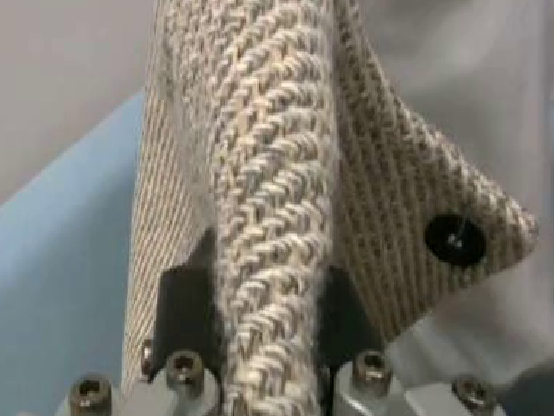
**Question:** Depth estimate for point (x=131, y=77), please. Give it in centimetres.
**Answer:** 79

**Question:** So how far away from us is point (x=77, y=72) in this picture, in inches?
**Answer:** 28

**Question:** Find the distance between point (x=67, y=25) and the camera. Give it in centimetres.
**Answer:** 69

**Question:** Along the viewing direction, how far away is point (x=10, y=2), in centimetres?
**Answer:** 61

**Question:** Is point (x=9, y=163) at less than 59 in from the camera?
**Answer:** yep

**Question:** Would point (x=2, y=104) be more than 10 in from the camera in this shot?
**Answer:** yep

